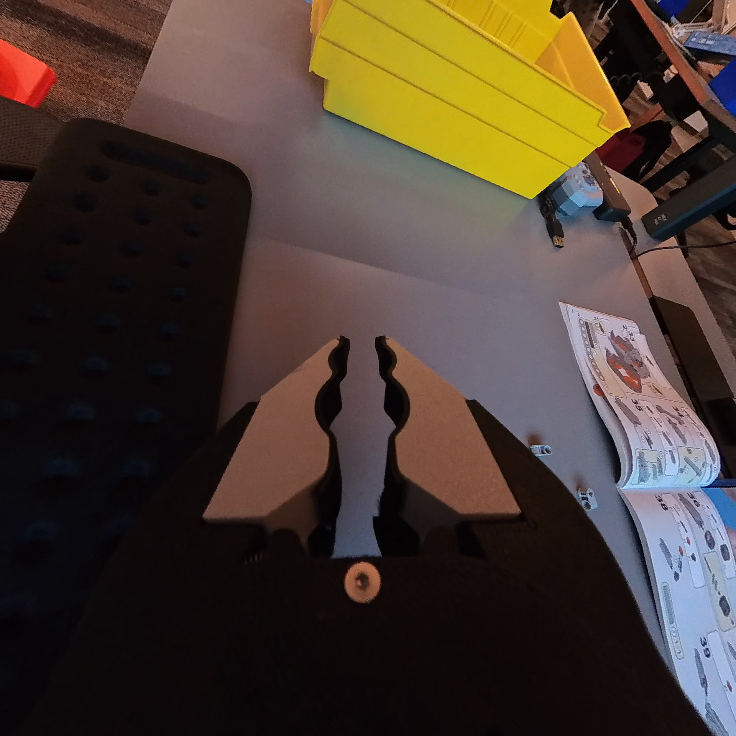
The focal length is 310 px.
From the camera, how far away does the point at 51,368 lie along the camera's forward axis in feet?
0.412

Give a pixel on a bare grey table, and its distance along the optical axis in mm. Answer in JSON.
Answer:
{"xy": [358, 239], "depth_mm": 248}

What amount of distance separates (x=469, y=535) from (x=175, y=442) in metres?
0.127

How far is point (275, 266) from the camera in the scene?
0.209 metres

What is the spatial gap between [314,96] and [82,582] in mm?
380

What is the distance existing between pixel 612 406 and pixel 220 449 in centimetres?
32.3

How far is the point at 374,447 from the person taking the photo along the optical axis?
7.52 inches

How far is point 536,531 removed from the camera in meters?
0.061

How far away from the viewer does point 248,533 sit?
6.1 cm

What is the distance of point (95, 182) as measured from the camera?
161mm

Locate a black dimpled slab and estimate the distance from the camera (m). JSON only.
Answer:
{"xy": [119, 298], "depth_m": 0.145}

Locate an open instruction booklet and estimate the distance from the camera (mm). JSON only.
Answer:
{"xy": [637, 398], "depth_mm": 296}

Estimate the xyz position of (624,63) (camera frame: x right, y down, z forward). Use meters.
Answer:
(1.636, -1.941, 1.968)

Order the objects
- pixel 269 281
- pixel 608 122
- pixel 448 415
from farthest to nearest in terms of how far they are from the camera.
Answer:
pixel 608 122 → pixel 269 281 → pixel 448 415

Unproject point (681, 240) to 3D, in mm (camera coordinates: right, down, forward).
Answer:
(2368, -965, 2330)

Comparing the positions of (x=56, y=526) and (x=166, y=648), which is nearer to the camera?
(x=166, y=648)

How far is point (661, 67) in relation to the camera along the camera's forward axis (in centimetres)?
156.9

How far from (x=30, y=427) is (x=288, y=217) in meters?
0.187

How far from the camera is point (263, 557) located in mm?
61

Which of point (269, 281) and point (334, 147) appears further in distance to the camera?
point (334, 147)
